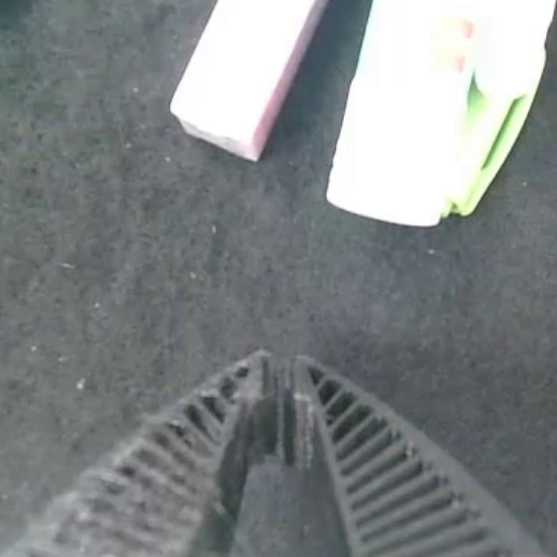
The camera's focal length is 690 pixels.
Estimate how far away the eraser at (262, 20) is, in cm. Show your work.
Real size: about 2.0 cm
Edge pixels: (217, 1), (309, 41)
Size in pixels = sqrt((309 - 217)^2 + (41 - 1)^2) = 100 px
Distance = focal length * real size / size in pixels = 690 * 2.0 / 100 = 13.8 cm
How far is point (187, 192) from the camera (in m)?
0.15
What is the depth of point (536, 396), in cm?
14.2
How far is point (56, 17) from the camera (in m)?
0.15
